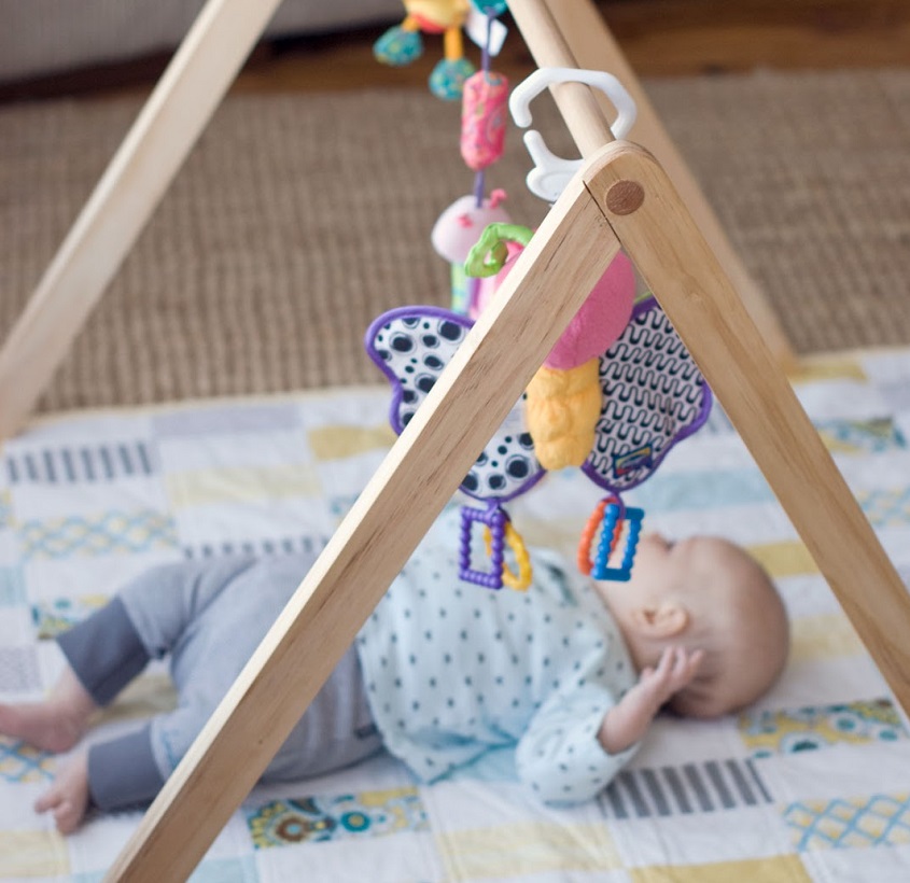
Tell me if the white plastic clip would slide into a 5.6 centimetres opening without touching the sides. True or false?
False.

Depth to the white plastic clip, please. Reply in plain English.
The white plastic clip lies at roughly 137 centimetres from the camera.

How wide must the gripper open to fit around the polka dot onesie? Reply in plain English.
The real width of the polka dot onesie is roughly 23 centimetres.

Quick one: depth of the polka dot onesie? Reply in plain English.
Along the camera's viewing axis, the polka dot onesie is 168 centimetres out.

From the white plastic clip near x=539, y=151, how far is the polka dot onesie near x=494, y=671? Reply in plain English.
Measured in 3D, the distance from the white plastic clip near x=539, y=151 to the polka dot onesie near x=494, y=671 is 47 centimetres.

